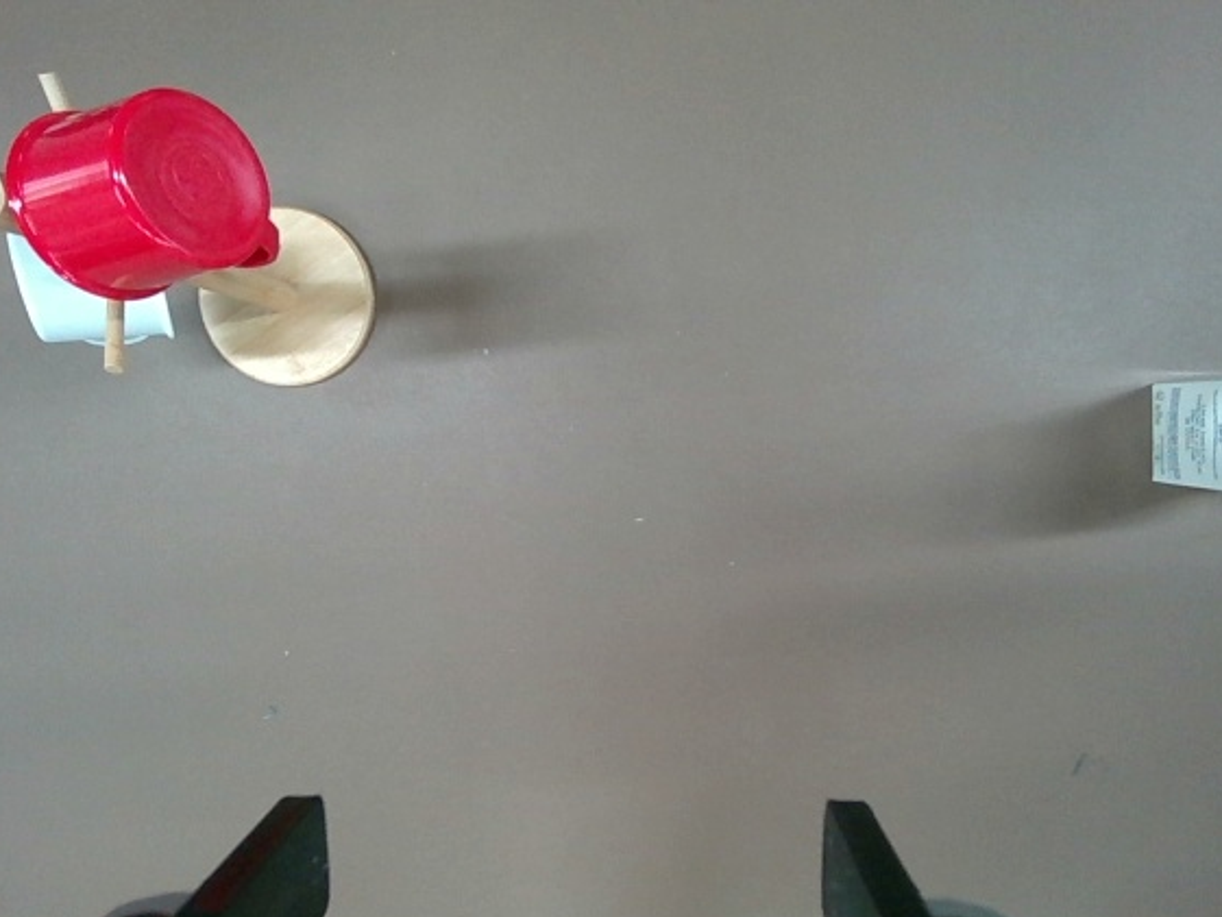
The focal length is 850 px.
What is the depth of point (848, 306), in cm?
60.1
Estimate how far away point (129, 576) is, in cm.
64.1
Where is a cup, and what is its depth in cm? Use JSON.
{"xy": [138, 194], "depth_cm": 31.0}
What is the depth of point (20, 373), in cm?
62.1
